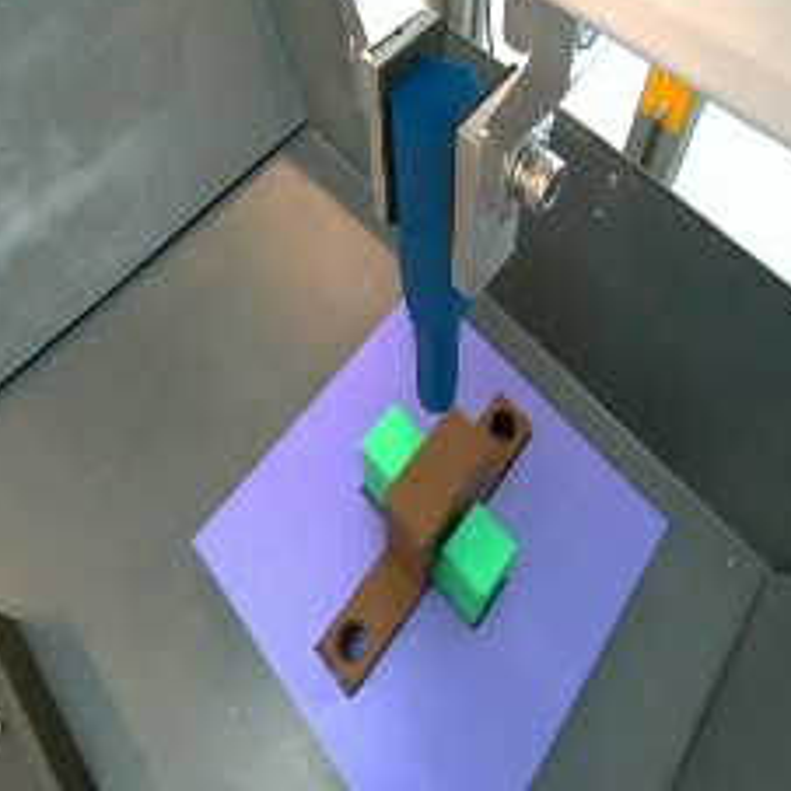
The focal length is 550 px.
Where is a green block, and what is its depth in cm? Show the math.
Pixel: (474, 561)
Edges: (449, 601), (499, 526)
Size in the image = sqrt((499 - 449)^2 + (601 - 526)^2) = 90 px
True size: about 5.5 cm
Depth = focal length * true size / size in the image = 550 * 5.5 / 90 = 33.6 cm
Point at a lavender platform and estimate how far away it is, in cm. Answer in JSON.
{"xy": [449, 705], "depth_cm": 32.7}
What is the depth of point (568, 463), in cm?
38.9
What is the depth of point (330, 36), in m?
0.528
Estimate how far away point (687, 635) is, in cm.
39.4
